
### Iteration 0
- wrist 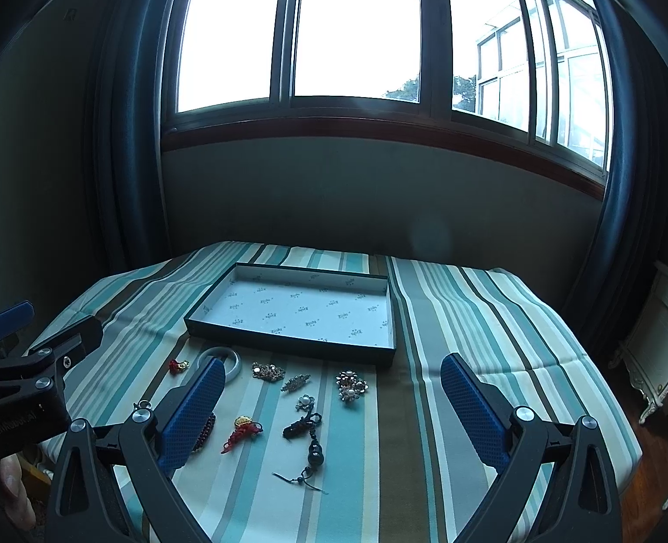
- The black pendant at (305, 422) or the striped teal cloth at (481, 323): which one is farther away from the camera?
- Of the pair the black pendant at (305, 422) and the striped teal cloth at (481, 323), the one farther out is the striped teal cloth.
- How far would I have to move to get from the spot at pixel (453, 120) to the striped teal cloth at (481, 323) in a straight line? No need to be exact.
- The 3D distance between the spot at pixel (453, 120) and the striped teal cloth at (481, 323) comes to 0.83 m.
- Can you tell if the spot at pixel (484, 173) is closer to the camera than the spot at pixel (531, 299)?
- No.

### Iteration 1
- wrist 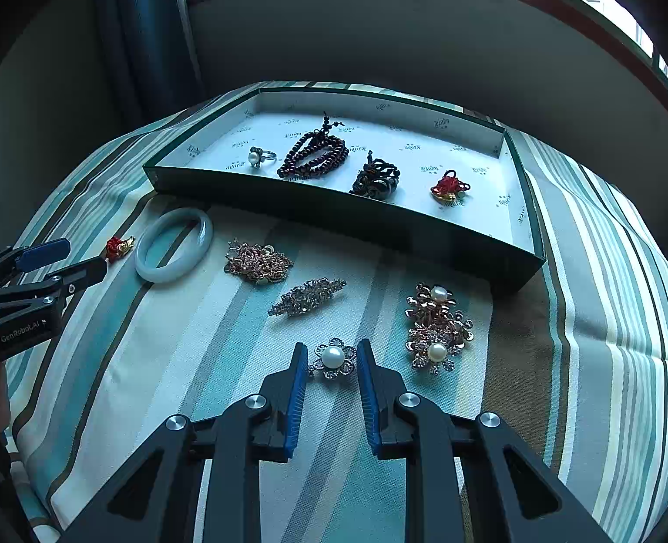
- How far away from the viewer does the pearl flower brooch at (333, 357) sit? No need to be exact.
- From the viewpoint of this photo, the pearl flower brooch at (333, 357) is 0.12 m away.
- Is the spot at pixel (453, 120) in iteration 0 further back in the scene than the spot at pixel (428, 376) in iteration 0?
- Yes.
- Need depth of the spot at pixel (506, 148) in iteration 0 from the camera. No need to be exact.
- The range from the camera to the spot at pixel (506, 148) in iteration 0 is 0.76 m.
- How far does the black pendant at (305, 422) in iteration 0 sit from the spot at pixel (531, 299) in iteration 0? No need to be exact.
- The distance separating the spot at pixel (531, 299) in iteration 0 and the black pendant at (305, 422) in iteration 0 is roughly 0.64 m.
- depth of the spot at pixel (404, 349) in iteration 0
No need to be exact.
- The spot at pixel (404, 349) in iteration 0 lies at roughly 0.40 m from the camera.
